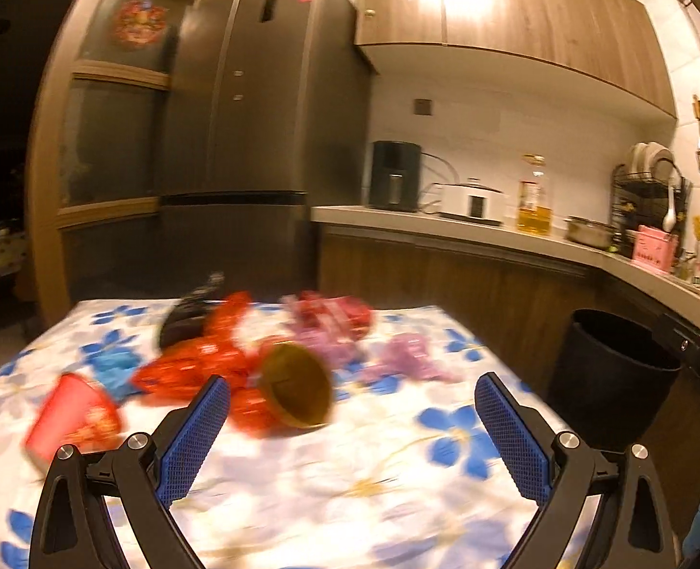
the spot at (484, 358) distance to camera = 41.3 cm
depth order the spot at (531, 212) vs the spot at (601, 325) - farther = the spot at (531, 212)
true distance the spot at (297, 412) to the spot at (172, 233) = 114.5 cm
distant one of the spot at (568, 313), the spot at (172, 233) = the spot at (172, 233)
the spot at (209, 276) vs the spot at (297, 412) closest = the spot at (297, 412)
spatial distance the spot at (531, 212) to the spot at (484, 358) = 92.5 cm
distance the spot at (601, 325) to the spot at (209, 276) = 120.0 cm
